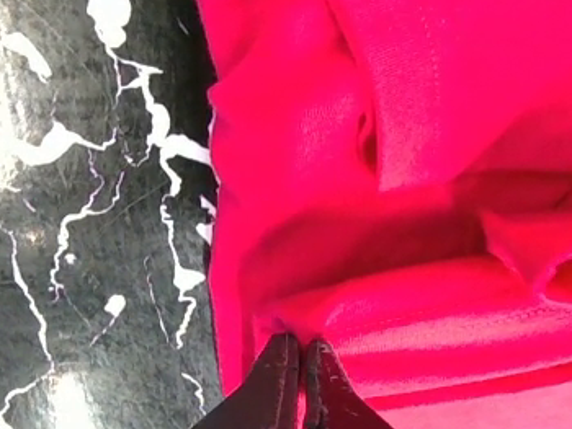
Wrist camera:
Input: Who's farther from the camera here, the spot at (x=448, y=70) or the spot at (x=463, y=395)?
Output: It's the spot at (x=463, y=395).
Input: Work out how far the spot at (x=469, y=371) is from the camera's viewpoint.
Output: Approximately 14.6 centimetres.
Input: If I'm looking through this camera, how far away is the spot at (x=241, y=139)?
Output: About 13.4 centimetres.
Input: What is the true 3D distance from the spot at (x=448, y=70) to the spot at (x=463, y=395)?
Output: Straight line: 8.0 centimetres.
